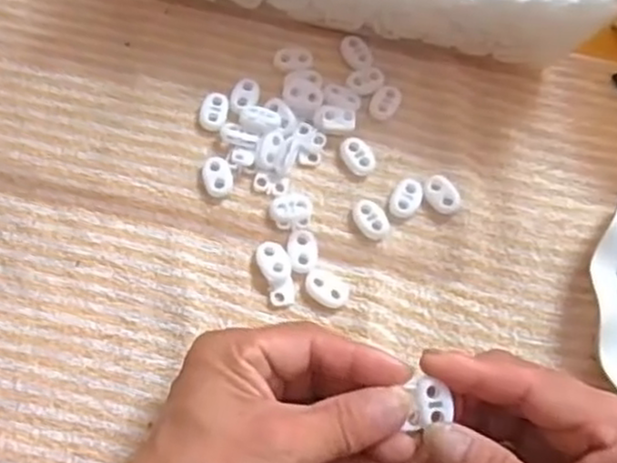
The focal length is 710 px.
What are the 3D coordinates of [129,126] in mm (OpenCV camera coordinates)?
(-98, -57, 379)

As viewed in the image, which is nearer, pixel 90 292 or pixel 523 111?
pixel 90 292

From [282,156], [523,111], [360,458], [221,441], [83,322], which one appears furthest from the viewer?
[523,111]

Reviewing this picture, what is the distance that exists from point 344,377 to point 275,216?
99 mm

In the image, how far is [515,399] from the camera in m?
0.303

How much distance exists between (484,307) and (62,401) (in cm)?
21.5

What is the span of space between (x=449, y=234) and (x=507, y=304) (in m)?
0.045

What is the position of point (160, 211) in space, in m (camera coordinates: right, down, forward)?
(-0.078, -0.010, 0.370)

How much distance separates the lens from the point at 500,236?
399 mm

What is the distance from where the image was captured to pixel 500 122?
418 mm

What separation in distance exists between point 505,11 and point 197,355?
8.98 inches

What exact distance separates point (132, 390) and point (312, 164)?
151 millimetres

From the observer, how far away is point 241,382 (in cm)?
29.3

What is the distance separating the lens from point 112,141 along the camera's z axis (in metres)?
0.374

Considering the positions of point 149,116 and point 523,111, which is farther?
point 523,111

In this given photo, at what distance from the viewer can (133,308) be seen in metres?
0.351

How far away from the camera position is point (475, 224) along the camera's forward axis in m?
0.396

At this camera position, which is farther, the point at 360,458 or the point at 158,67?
the point at 158,67

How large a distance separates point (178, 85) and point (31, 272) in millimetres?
131

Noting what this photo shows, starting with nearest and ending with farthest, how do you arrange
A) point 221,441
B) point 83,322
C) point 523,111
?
point 221,441
point 83,322
point 523,111

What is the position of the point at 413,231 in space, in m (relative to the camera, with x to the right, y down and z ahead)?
(0.055, -0.001, 0.391)

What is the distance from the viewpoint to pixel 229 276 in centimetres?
36.5

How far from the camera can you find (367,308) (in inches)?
14.53
